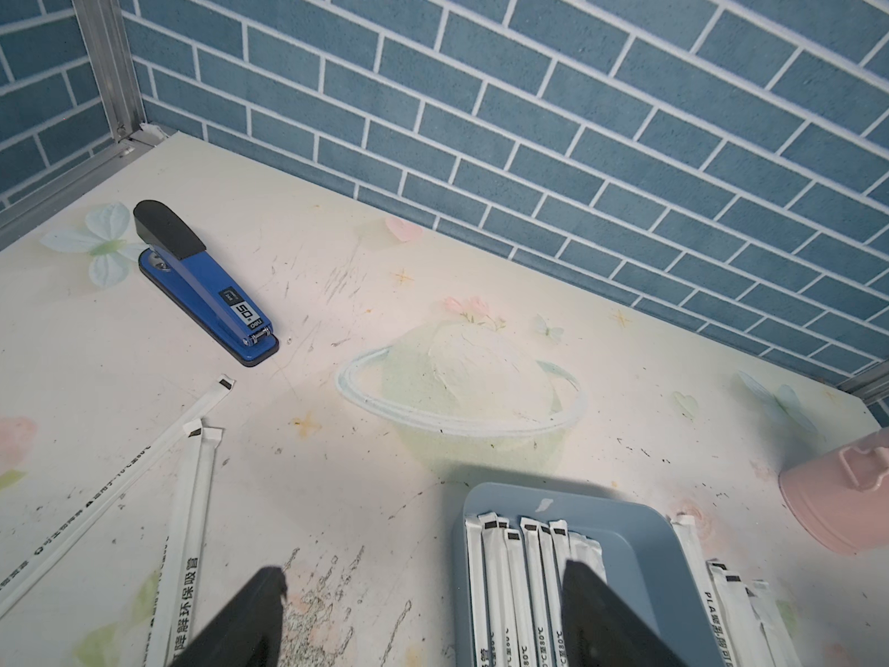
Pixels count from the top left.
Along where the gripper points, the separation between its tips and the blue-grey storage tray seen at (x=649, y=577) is 134 millimetres.
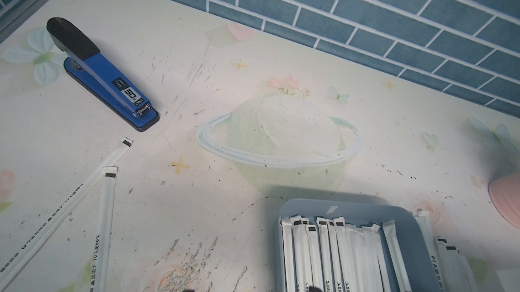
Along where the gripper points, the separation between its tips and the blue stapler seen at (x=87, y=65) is 214 millimetres.
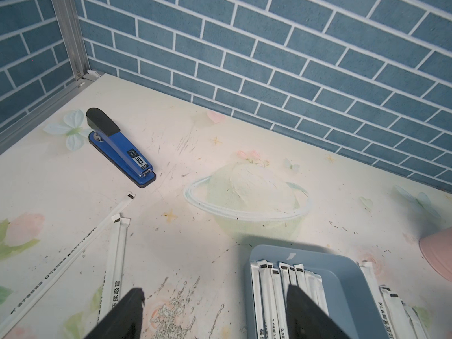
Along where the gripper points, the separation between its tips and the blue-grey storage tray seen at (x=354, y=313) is 107 millimetres.
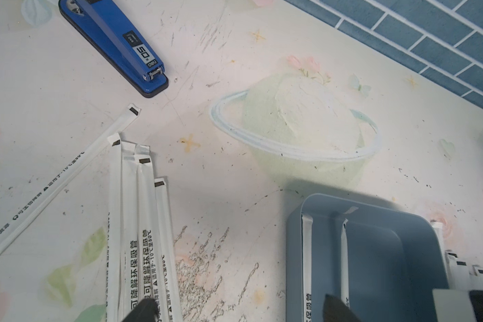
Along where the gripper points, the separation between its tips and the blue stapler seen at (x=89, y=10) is 223 millimetres.
